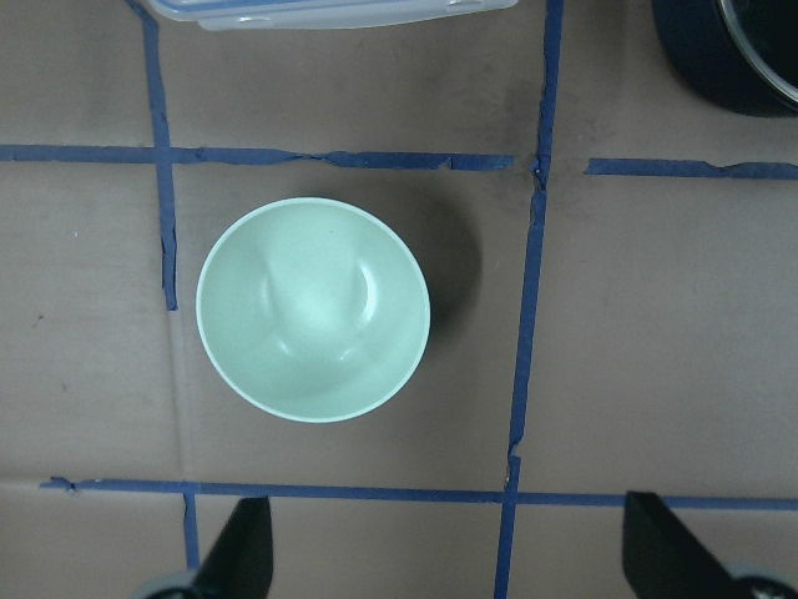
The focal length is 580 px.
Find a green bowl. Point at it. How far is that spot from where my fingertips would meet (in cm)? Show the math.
Where the fingertips would meet: at (445, 512), depth ≈ 16.0 cm
Green bowl: at (314, 298), depth ≈ 37.9 cm
Ahead = object depth − fingertip depth = 37.9 − 16.0 = 21.9 cm
Right of the fingertips ≈ -7.1 cm
Down from the fingertips ≈ -5.8 cm
Straight-line distance = √(ahead² + right² + down²) = √(21.9² + (-7.1)² + (-5.8)²) = 23.7 cm
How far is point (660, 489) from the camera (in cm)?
42.0
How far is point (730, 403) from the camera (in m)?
0.400
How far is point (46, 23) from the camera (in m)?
0.341
